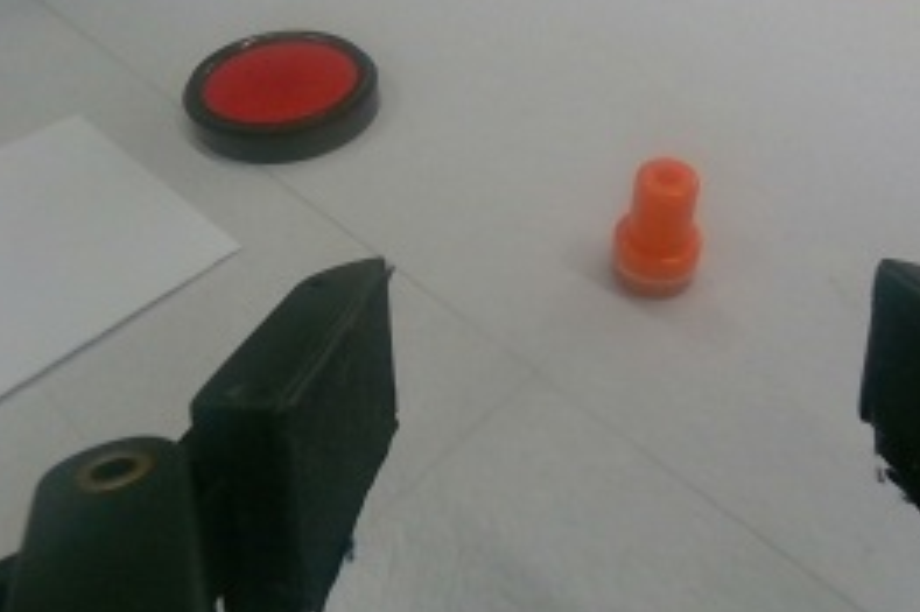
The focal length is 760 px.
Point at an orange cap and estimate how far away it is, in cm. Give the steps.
Pixel: (659, 239)
Endpoints: (657, 159), (657, 295)
Span in the image = 295 - 159 = 136 px
Actual span ≈ 4.0 cm
Depth = focal length · actual span / span in the image = 760 · 4.0 / 136 = 22.4 cm
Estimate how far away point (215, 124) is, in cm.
26.1
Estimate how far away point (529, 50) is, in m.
0.32
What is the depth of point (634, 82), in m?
0.31
